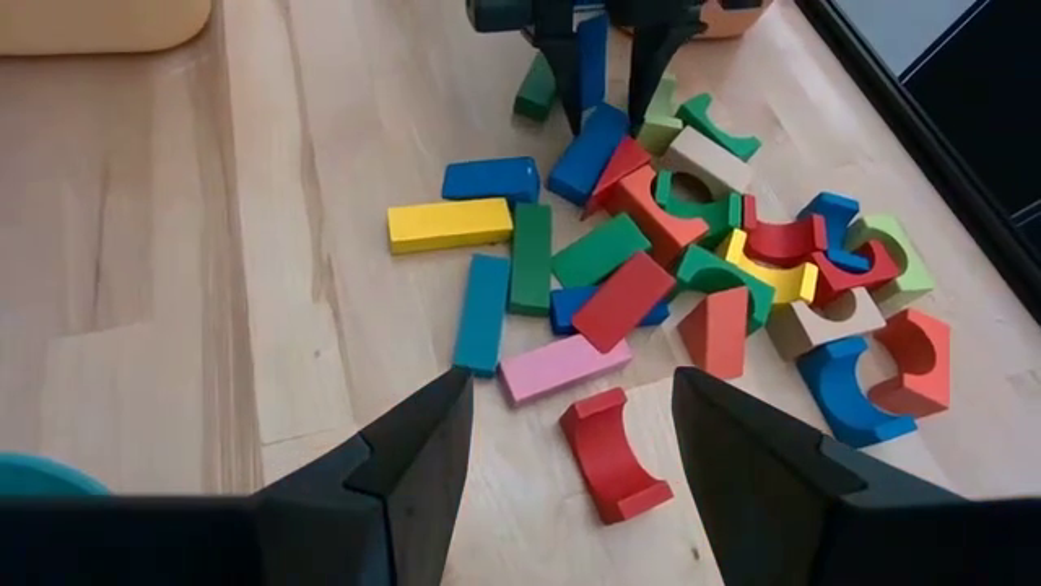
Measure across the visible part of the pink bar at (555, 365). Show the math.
Physical size ≈ 7.4 cm
Edges: (505, 384), (624, 341)
Size in pixels = √((624 − 505)² + (384 − 341)²) = 127 px
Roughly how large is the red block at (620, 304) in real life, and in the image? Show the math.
Physical size ≈ 6.0 cm
Edges: (587, 338), (659, 266)
Size in pixels = √((659 − 587)² + (338 − 266)²) = 102 px
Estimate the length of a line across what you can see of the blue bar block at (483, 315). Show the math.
Physical size ≈ 2.4 cm
Edges: (462, 312), (503, 319)
Size in pixels = √((503 − 462)² + (319 − 312)²) = 42 px
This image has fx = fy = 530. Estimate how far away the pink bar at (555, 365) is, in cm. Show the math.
Distance from the camera = focal length × physical size ÷ size in pixels = 530 × 7.4 ÷ 127 = 30.9 cm
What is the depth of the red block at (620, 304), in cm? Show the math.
Distance from the camera = focal length × physical size ÷ size in pixels = 530 × 6.0 ÷ 102 = 31.2 cm
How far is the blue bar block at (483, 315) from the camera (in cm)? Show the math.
Distance from the camera = focal length × physical size ÷ size in pixels = 530 × 2.4 ÷ 42 = 30.3 cm
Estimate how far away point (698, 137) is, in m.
0.38
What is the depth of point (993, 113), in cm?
127.3
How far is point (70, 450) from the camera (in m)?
0.24
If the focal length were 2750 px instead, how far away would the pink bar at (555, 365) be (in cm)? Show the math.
Distance from the camera = focal length × physical size ÷ size in pixels = 2750 × 7.4 ÷ 127 = 160.2 cm
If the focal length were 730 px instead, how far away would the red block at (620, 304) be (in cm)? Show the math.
Distance from the camera = focal length × physical size ÷ size in pixels = 730 × 6.0 ÷ 102 = 42.9 cm
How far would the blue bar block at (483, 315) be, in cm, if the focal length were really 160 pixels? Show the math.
Distance from the camera = focal length × physical size ÷ size in pixels = 160 × 2.4 ÷ 42 = 9.1 cm
